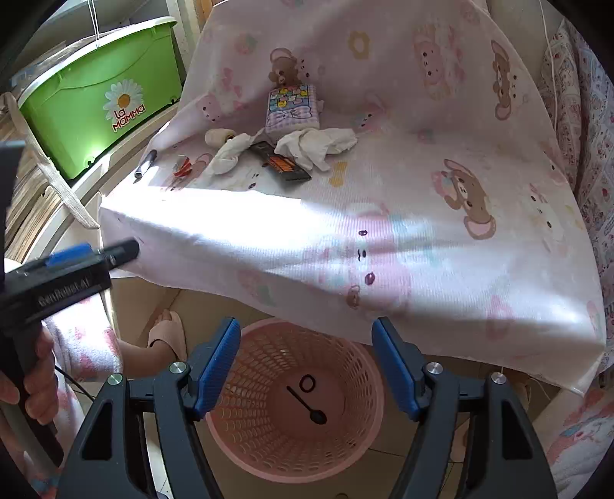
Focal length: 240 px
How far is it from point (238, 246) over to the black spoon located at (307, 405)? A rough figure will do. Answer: Estimated: 43 cm.
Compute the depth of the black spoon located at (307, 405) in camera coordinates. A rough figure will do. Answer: The black spoon located at (307, 405) sits about 43 cm away.
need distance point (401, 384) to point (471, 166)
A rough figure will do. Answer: Somewhere around 21 cm.
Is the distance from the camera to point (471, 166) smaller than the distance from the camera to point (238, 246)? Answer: no
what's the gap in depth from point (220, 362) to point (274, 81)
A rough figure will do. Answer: The gap is 12 cm.
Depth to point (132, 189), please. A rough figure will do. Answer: Depth: 23 cm.
